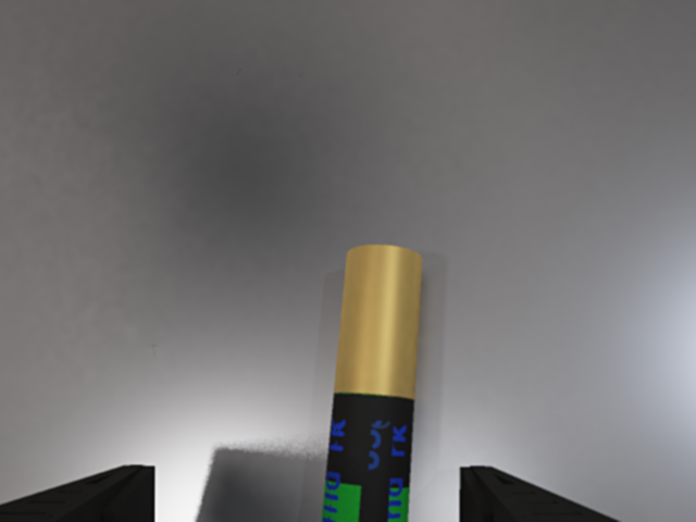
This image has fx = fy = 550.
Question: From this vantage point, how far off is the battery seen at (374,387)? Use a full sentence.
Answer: The distance from the camera to the battery seen at (374,387) is 4.5 inches.

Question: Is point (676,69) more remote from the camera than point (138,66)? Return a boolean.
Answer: false

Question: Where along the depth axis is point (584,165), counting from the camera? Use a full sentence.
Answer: The distance from the camera to point (584,165) is 5.5 inches.

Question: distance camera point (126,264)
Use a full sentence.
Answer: Measured from the camera, point (126,264) is 6.2 inches away.

